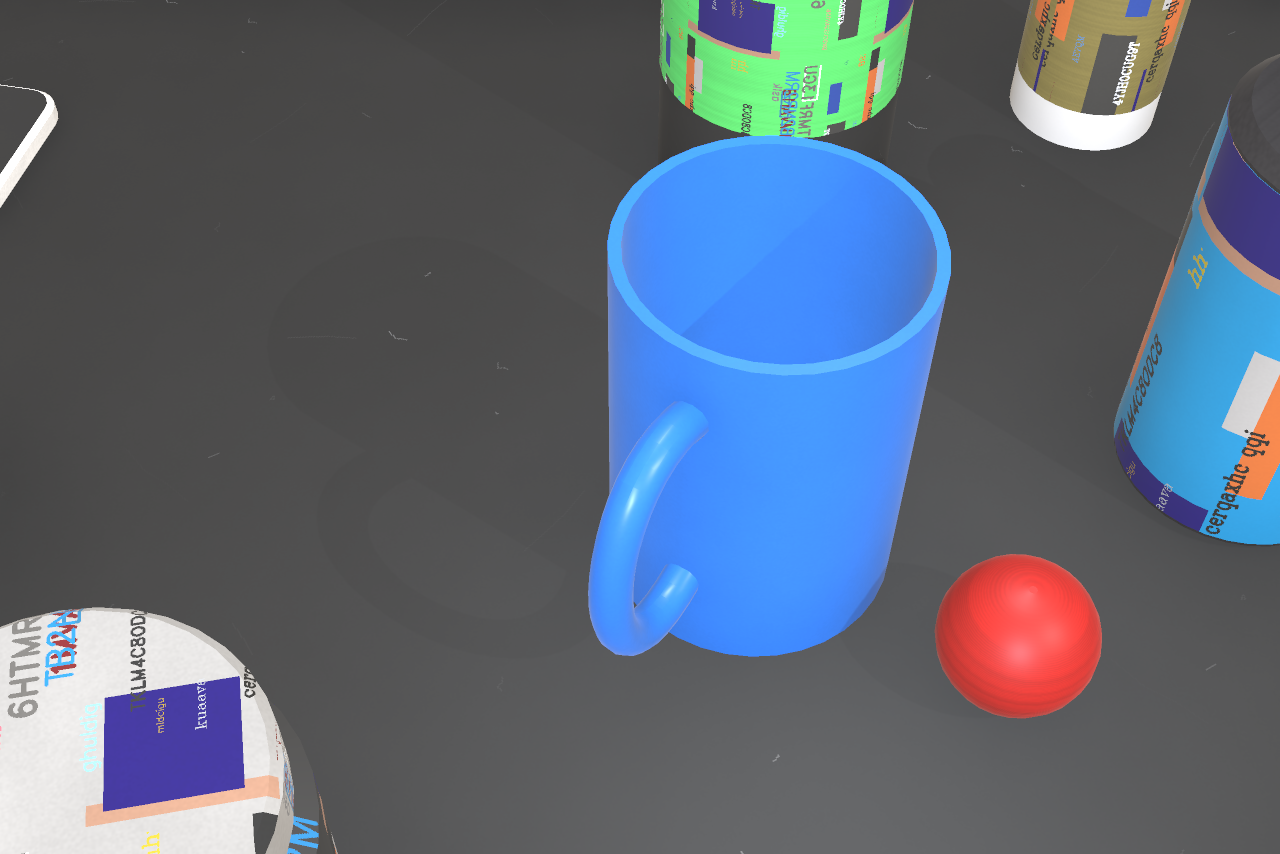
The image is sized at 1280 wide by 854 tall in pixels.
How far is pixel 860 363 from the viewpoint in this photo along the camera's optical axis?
336 millimetres

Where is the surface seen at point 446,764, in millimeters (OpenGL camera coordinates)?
(-47, -82, -396)

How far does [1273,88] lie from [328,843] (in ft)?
0.871

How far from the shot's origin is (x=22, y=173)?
1.739ft

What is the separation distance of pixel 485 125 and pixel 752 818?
0.266 m

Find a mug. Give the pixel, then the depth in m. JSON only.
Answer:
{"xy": [758, 435], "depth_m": 0.349}

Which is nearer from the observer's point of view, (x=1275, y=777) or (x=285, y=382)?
(x=1275, y=777)

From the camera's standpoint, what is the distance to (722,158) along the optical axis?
381 mm

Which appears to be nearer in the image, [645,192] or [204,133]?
[645,192]

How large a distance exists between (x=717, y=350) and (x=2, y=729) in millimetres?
217

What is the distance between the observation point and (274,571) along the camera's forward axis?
1.419 ft

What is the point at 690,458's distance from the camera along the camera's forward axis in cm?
36.3

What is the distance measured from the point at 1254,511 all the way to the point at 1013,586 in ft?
0.277

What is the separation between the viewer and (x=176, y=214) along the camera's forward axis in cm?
52.1

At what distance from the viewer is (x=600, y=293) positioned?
500 mm

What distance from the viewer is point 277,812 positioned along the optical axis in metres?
0.265

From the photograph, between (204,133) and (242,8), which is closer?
(204,133)

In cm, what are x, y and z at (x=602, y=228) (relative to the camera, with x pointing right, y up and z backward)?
(-1.2, 6.3, -51.9)
